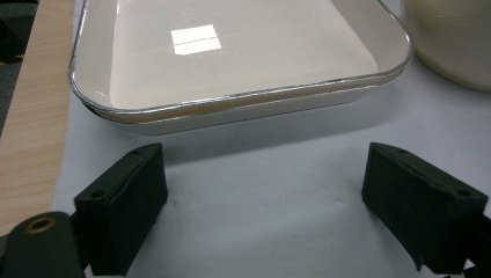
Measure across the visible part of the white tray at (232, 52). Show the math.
Actual size ≈ 13.8 cm
Edge pixels: (71, 66), (404, 66)
Size in the image = 404 − 71 = 333 px
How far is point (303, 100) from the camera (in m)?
0.10
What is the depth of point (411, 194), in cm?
6.9
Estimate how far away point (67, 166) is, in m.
0.11
